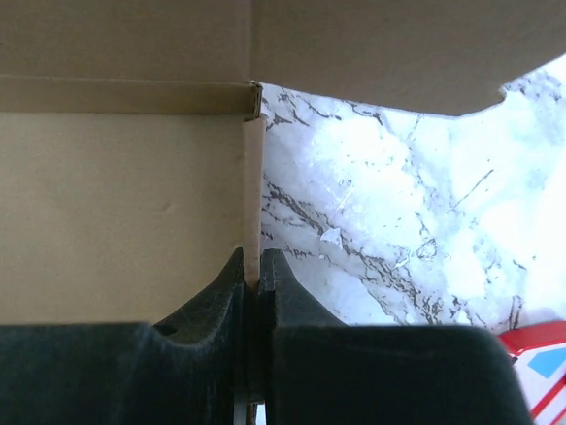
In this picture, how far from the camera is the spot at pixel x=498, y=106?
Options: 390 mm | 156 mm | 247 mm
156 mm
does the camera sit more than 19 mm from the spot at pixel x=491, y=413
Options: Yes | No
Yes
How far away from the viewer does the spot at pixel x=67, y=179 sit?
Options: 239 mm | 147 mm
147 mm
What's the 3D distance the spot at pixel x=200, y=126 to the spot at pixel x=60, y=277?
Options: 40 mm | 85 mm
85 mm
